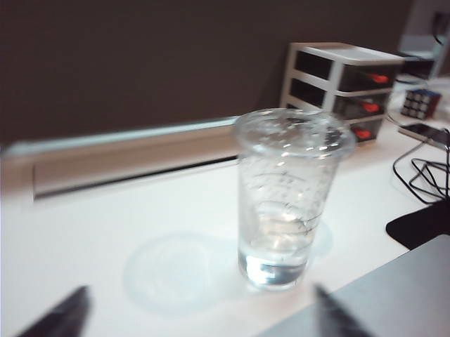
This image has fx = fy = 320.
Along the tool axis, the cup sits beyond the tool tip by 13 cm.
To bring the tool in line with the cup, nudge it right.
